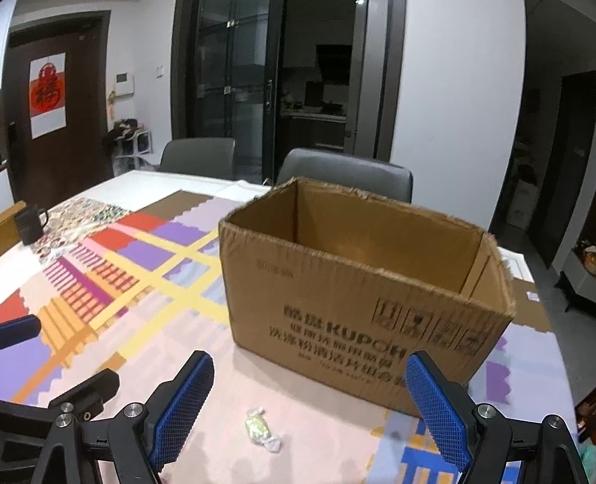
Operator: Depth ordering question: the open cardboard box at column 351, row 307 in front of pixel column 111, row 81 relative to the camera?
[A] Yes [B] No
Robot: [A] Yes
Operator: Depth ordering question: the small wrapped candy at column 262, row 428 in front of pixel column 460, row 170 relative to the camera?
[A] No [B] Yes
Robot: [B] Yes
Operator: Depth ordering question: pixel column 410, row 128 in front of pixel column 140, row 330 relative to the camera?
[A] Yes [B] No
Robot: [B] No
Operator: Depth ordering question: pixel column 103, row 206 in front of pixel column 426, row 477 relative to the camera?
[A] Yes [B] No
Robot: [B] No
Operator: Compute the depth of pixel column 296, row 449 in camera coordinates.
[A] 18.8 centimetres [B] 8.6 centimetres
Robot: [A] 18.8 centimetres
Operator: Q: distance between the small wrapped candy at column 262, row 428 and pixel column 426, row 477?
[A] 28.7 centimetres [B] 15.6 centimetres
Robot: [B] 15.6 centimetres
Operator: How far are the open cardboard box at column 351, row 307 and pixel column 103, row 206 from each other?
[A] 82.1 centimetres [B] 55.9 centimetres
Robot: [A] 82.1 centimetres
